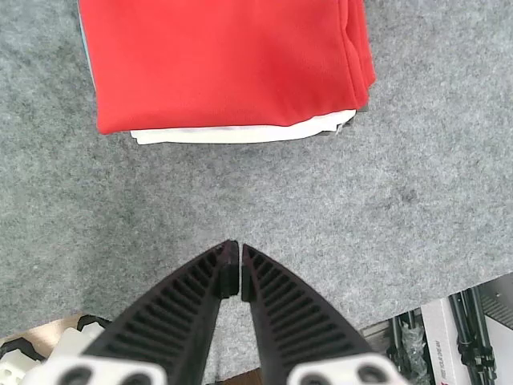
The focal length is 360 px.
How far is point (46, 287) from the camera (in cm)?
25.5
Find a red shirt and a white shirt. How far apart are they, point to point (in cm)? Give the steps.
Red shirt: at (224, 56), depth ~ 18.2 cm
White shirt: at (240, 132), depth ~ 21.9 cm
Offset across the image ~ 3.2 cm
Depth offset = 21.9 - 18.2 = 3.7 cm
Total distance = sqrt(offset across the image**2 + depth offset**2) = sqrt(3.2**2 + 3.7**2) = 4.9 cm
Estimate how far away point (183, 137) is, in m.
0.223
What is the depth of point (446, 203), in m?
0.305
